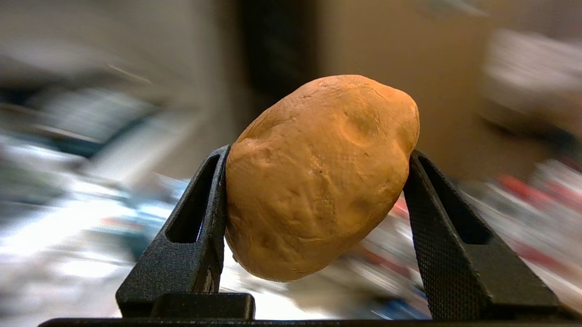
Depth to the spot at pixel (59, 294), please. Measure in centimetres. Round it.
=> 58 centimetres
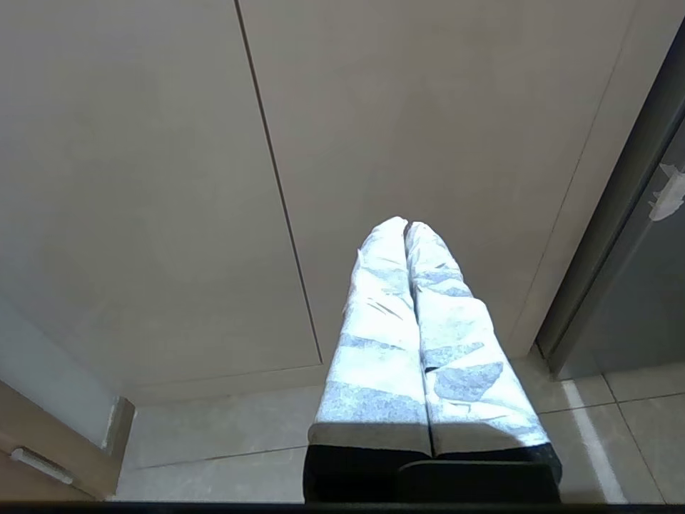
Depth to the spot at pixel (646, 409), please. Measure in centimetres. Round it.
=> 108 centimetres
